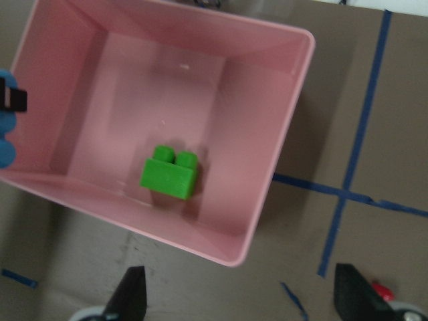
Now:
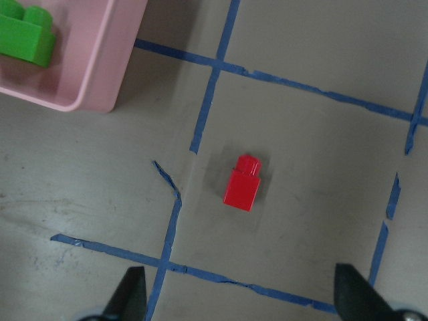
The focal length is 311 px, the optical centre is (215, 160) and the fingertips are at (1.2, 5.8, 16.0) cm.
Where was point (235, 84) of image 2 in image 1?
[362, 212]
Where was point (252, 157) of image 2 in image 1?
[380, 284]
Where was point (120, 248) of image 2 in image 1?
out of view
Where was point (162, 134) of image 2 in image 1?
[291, 258]
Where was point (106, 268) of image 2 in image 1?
out of view
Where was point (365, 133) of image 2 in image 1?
out of view
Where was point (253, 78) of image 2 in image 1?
[380, 207]
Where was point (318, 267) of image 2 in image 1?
out of view
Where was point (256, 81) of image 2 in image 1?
[383, 210]
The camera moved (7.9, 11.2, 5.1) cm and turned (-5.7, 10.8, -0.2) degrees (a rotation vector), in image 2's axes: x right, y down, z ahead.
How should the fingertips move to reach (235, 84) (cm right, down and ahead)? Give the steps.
Match in image 1: (362, 212)
Lens distortion: small
Corrected for the turn = (362, 212) rotated by (5.7, -10.8, 0.2) degrees = (294, 179)
Parallax in y = 179 - 84 = 95 px
Pixels from centre = 179 - 160 = 19 px
Depth = (focal length · move down - pixels from centre · move ahead) / parallax = (311 · 11.2 - 19 · 5.1) / 95 = (3483.2 - 96.9) / 95 = 3386.3 / 95 = 35.6 cm
Right of the camera = (x - centre x) · depth / focal length = (235 - 215) · 35.6 / 311 = 2.3 cm
Down from the camera = (y - centre y) · depth / focal length = (84 - 160) · 35.6 / 311 = -8.7 cm
Offset = (right, down, depth) - fingertips = (2.3, -8.7, 35.6) - (1.2, 5.8, 16.0) = (1.1, -14.5, 19.6) cm
Between the fingers? no
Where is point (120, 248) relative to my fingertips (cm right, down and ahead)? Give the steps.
Match in image 1: out of view, so can't triangulate
Depth by eye ≈ 36.2 cm
Right of the camera = (x - centre x) · depth / focal length = (120 - 215) · 36.2 / 311 = -11.1 cm
Down from the camera = (y - centre y) · depth / focal length = (248 - 160) · 36.2 / 311 = 10.2 cm
Offset = (right, down, depth) - fingertips = (-11.1, 10.2, 36.2) - (1.2, 5.8, 16.0) = (-12.3, 4.4, 20.2) cm
Between the fingers? no
